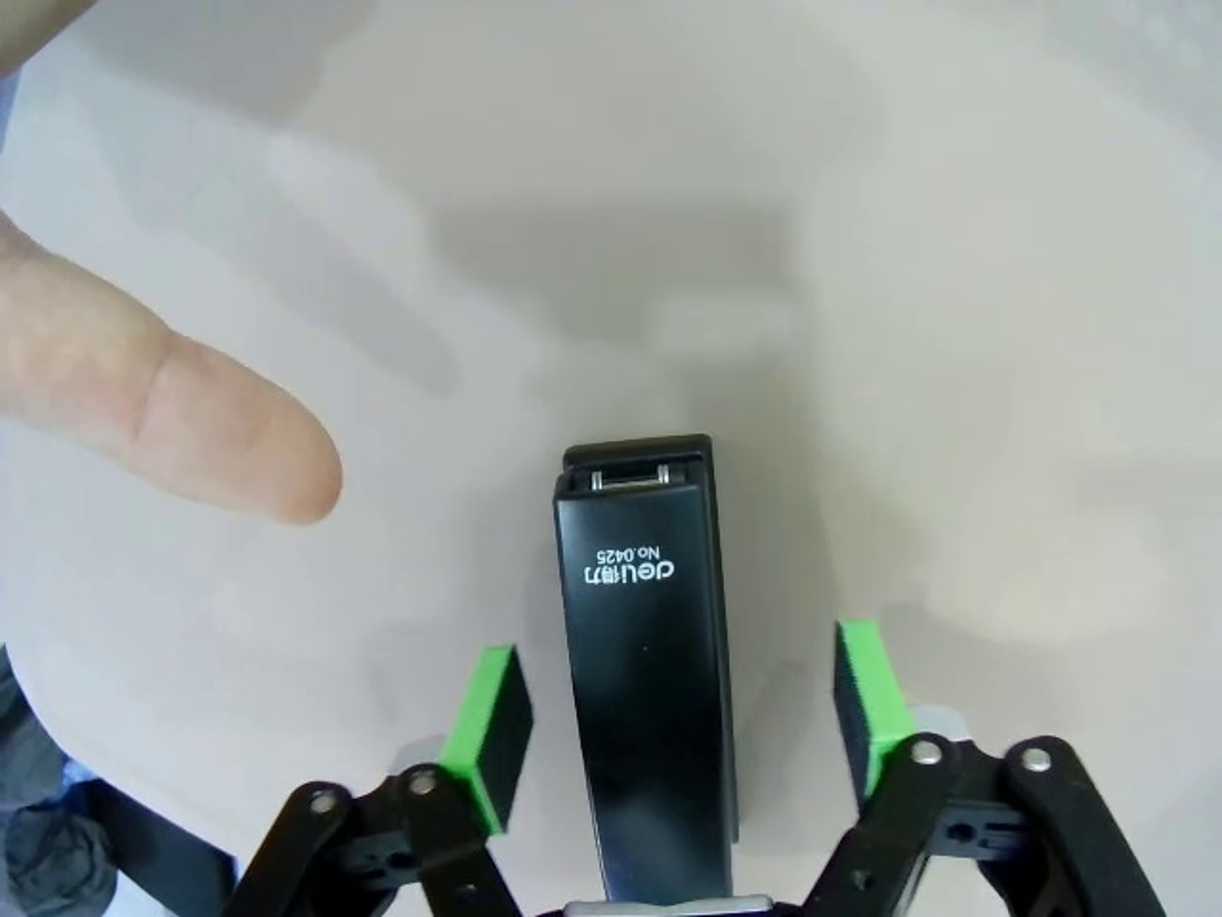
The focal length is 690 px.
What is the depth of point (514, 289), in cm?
14.8
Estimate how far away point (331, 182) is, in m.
0.144
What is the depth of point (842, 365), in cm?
14.5
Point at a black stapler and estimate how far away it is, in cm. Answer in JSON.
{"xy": [640, 554], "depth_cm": 12.1}
